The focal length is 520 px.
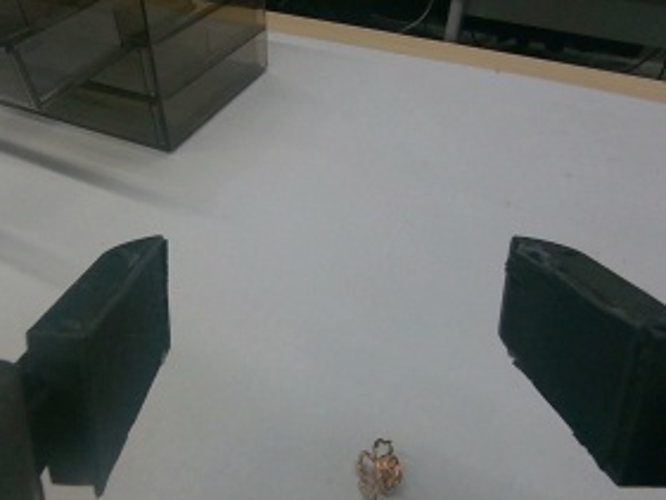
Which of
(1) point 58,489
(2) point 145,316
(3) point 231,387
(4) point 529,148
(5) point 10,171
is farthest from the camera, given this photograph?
(4) point 529,148

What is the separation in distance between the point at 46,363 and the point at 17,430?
0.012 metres

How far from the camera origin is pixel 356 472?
18.4cm

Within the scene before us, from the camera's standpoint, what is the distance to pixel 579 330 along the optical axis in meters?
0.080

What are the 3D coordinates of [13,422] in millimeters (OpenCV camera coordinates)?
(-34, 19, 52)

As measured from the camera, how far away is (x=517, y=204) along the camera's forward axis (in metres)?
0.296

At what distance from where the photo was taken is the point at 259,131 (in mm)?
341

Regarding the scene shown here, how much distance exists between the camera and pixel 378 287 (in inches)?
9.73

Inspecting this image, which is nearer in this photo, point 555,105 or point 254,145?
point 254,145

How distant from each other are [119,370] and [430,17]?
178.5 cm

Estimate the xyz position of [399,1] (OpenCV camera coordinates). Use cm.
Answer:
(20.7, -79.1, 163.8)

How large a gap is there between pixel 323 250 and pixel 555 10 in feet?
4.858

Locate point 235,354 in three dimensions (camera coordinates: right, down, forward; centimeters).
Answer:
(-4.1, 4.4, 21.6)

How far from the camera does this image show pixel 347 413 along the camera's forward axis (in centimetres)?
20.0

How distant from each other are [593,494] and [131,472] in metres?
0.160

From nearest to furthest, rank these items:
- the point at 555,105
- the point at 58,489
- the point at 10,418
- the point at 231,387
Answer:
the point at 10,418 → the point at 58,489 → the point at 231,387 → the point at 555,105

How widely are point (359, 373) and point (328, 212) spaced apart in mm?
102

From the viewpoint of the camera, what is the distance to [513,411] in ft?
0.674

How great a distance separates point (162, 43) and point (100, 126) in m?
0.085

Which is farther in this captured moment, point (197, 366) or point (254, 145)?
point (254, 145)

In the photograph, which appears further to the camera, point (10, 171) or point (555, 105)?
point (555, 105)

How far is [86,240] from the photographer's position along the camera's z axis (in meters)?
0.260

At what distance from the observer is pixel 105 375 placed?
6.8cm
